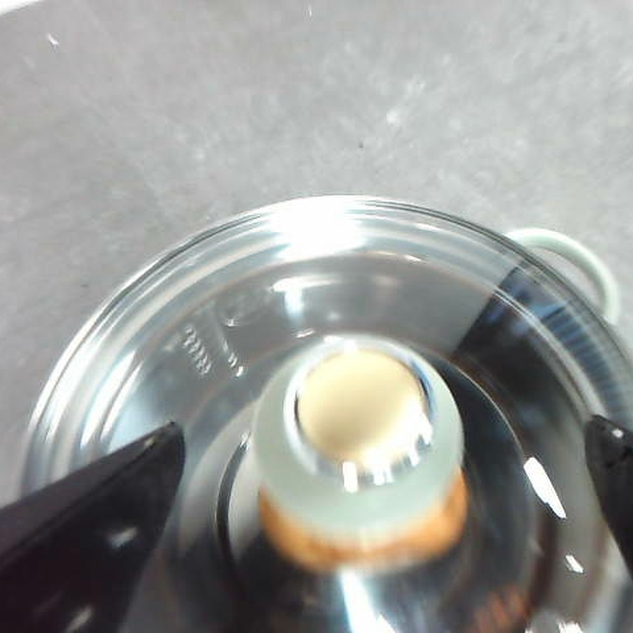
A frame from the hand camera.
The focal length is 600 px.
At what distance from the camera does the lid located at (189, 346) appear in cm? Roughly is fine.
=> about 28 cm
Would a move to the left bring the gripper in line with the lid located at (189, 346)? Reply YES or NO.
=> YES
